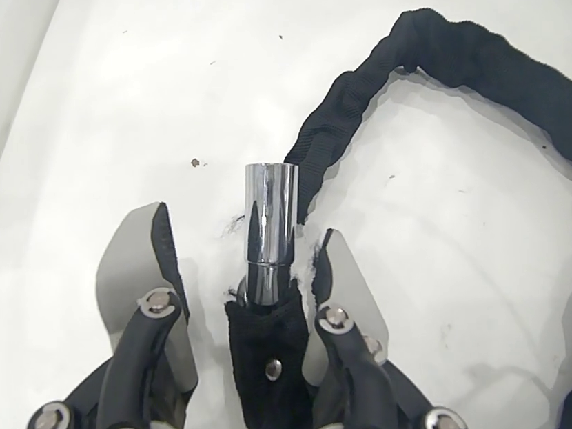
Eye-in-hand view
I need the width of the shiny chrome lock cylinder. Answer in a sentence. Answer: I'd estimate 0.6 inches.
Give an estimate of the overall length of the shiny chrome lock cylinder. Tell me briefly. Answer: Around 1.8 inches, longest side.
